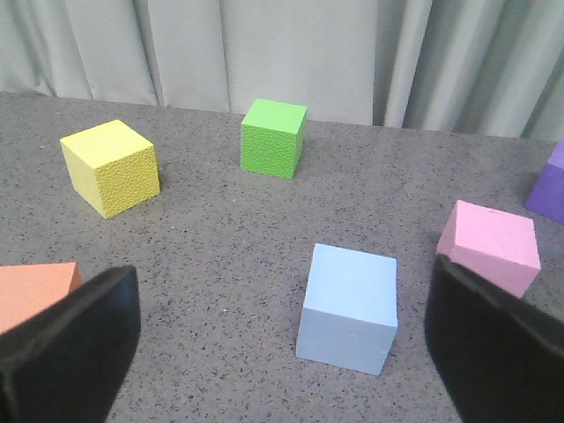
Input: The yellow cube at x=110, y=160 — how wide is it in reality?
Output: ~9.1 centimetres.
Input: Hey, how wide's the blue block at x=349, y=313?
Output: ~6.0 centimetres.
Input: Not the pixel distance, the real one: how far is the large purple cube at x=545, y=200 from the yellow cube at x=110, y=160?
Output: ~43.4 centimetres.
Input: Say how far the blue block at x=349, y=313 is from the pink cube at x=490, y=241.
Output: ~14.0 centimetres.
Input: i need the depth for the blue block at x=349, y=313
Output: ~27.9 centimetres.
